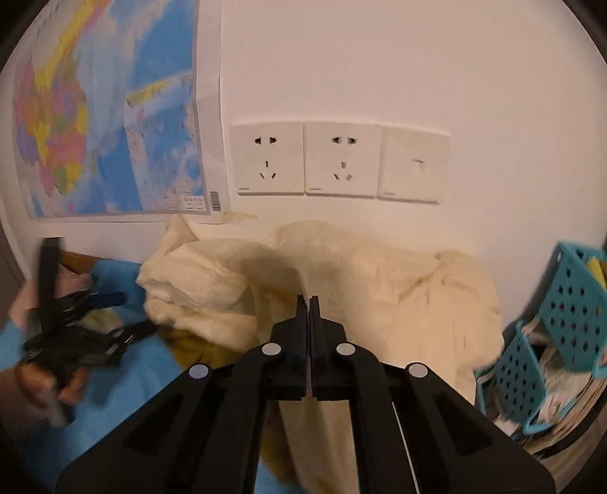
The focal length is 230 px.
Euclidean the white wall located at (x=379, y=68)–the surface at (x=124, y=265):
56.1cm
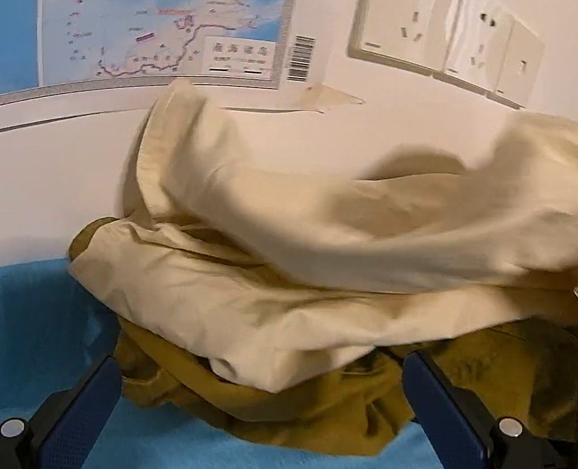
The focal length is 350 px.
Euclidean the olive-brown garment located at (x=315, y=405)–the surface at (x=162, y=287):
8.4cm
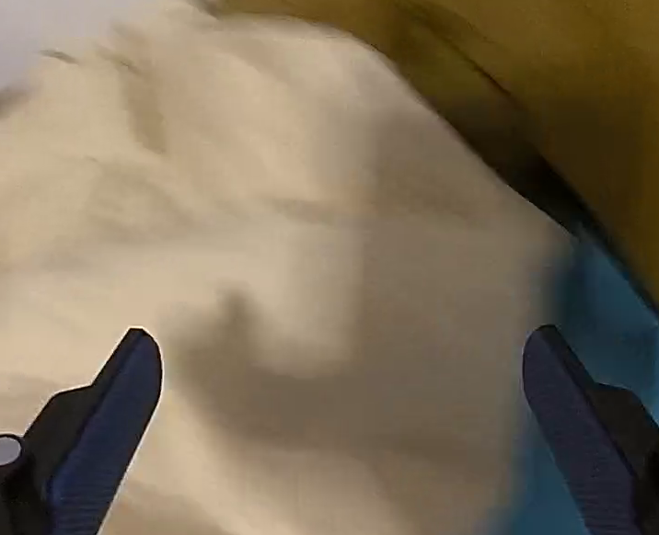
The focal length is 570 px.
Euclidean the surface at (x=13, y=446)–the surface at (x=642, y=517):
8.9cm
